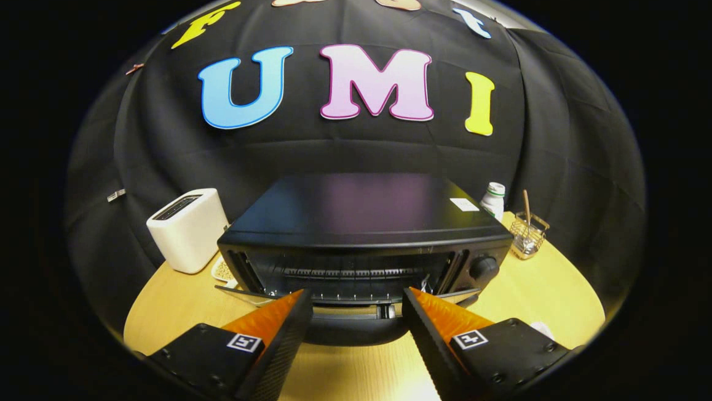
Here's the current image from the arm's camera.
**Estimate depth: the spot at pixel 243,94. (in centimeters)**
Around 47.2 cm

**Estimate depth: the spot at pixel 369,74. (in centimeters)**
Around 51.5 cm

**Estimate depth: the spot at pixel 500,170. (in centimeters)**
Around 75.6 cm

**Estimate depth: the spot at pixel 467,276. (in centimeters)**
Around 21.5 cm

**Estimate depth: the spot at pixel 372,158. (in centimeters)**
Around 64.0 cm

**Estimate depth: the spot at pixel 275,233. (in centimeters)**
Around 18.9 cm

